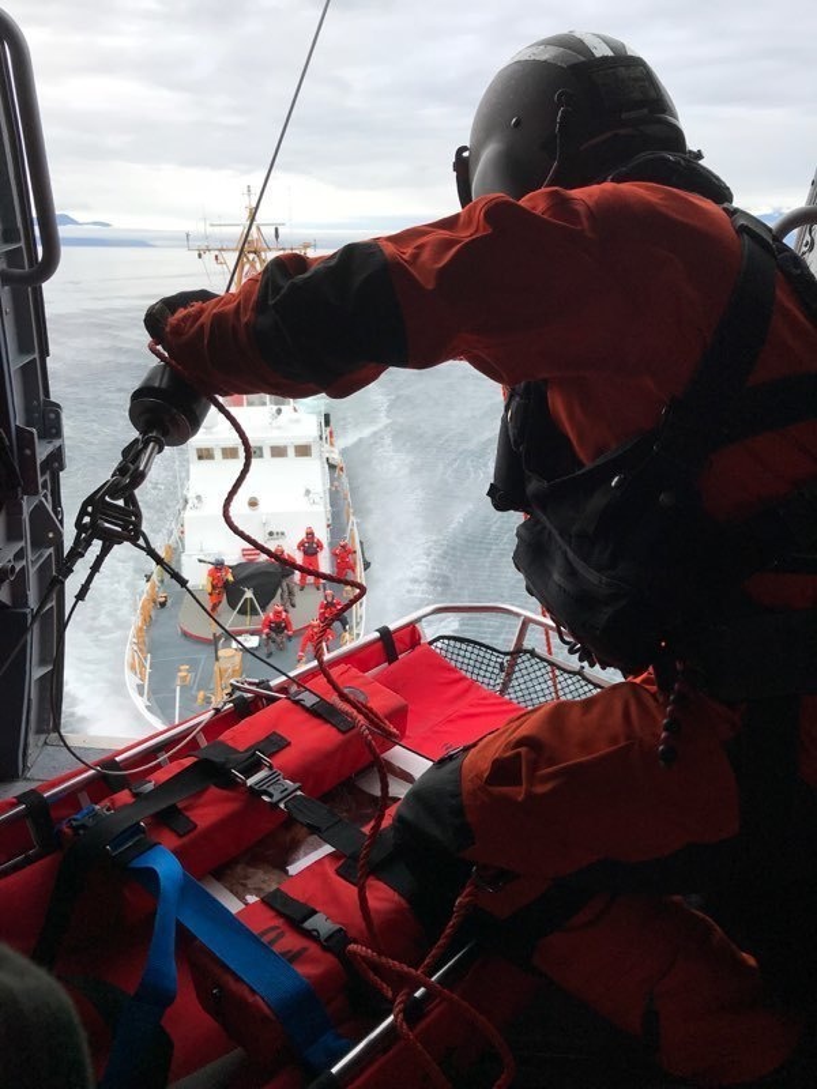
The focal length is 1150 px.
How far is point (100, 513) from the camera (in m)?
1.412
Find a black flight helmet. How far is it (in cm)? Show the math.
Position in the image: (565, 119)
Edges: (454, 165), (658, 80)
Size in pixels = √((658 - 454)² + (165 - 80)²) = 221 px
Physical size ≈ 29.0 cm
Distance = focal length · physical size / size in pixels = 1150 · 29.0 / 221 = 150.9 cm
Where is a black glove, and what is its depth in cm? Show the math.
Position in the image: (169, 309)
Edges: (145, 327), (211, 291)
Size in pixels = √((211 - 145)² + (327 - 291)²) = 75 px
Physical size ≈ 9.1 cm
Distance = focal length · physical size / size in pixels = 1150 · 9.1 / 75 = 139.5 cm
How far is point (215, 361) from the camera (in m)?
1.327
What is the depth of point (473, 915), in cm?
160.5
